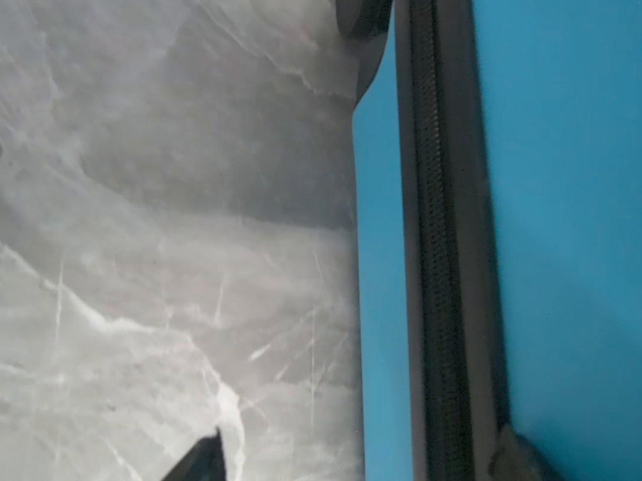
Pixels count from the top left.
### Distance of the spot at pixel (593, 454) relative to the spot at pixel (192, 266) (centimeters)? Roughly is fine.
It comes to 18 centimeters.

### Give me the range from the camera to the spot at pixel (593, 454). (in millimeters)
That's 73 millimeters.

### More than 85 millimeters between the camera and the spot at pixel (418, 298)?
yes

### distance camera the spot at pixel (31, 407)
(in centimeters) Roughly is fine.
Depth: 19 centimeters.

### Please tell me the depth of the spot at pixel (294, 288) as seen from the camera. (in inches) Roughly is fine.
It's 9 inches away.

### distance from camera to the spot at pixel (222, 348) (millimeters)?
Roughly 211 millimeters from the viewpoint.

